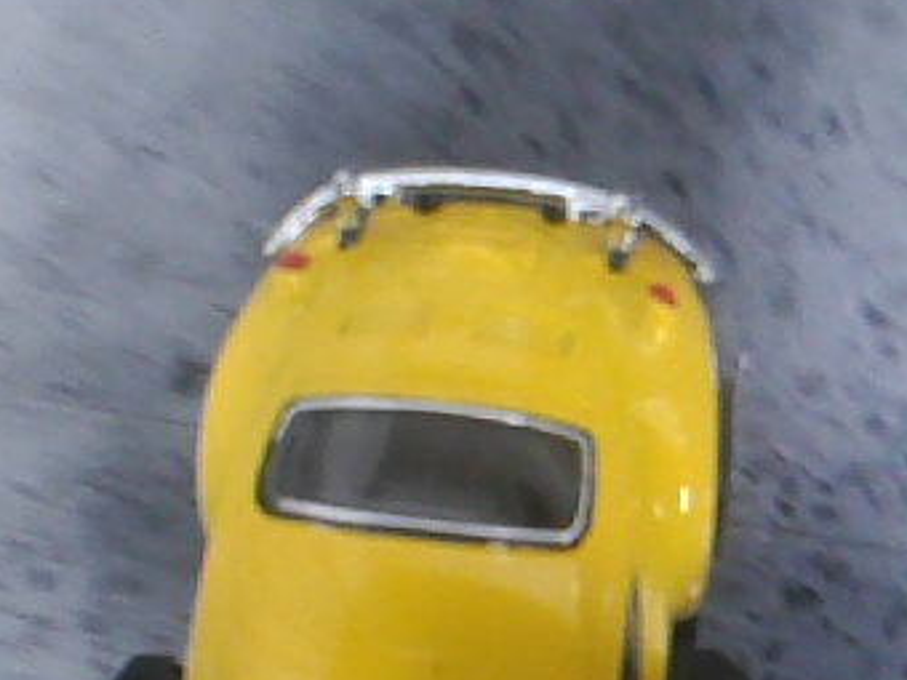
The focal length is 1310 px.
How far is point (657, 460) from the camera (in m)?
0.10
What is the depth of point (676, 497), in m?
0.10
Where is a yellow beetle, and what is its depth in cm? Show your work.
Location: (460, 457)
Opposite edges: (191, 643), (665, 675)
Apparent size = √((665 − 191)² + (675 − 643)²) = 475 px
Actual size ≈ 3.6 cm
Depth = focal length × actual size ÷ apparent size = 1310 × 3.6 ÷ 475 = 9.9 cm
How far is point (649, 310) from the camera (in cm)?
10.7
